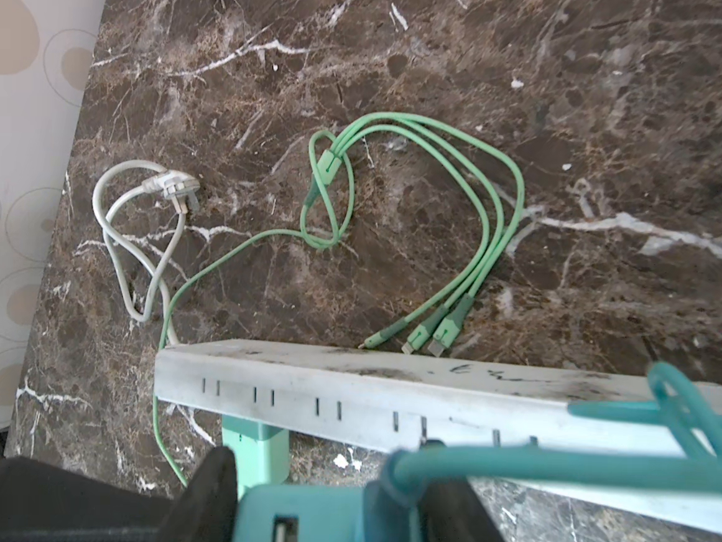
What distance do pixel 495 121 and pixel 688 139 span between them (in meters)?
0.093

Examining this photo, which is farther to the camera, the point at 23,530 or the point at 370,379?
the point at 370,379

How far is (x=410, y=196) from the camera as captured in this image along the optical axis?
28.1 cm

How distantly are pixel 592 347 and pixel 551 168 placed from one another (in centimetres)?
9.1

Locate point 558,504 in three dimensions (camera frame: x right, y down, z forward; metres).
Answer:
(0.098, 0.108, 0.231)

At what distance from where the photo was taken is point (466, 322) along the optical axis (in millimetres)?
259

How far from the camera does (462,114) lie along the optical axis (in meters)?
0.267

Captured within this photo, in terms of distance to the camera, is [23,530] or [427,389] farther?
[427,389]

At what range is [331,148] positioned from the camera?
0.961ft

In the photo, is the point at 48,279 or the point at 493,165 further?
the point at 48,279

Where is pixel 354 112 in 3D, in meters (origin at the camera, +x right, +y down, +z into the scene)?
(-0.006, -0.113, 0.307)

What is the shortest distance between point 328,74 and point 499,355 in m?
0.229

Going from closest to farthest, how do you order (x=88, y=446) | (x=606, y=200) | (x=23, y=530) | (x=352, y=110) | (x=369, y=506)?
(x=369, y=506) → (x=23, y=530) → (x=606, y=200) → (x=352, y=110) → (x=88, y=446)

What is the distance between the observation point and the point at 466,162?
26.1cm

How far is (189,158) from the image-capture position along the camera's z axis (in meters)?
0.400

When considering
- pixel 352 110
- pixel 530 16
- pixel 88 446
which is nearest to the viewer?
pixel 530 16

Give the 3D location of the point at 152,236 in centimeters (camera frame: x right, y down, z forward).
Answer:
(-22.0, -3.5, 42.1)

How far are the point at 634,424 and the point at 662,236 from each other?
0.110 metres

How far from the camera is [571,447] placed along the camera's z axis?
0.158 metres

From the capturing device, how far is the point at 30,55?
0.513m

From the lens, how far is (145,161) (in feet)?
1.383

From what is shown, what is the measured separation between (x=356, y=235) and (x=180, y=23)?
0.330 metres

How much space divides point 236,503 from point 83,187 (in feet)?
1.817
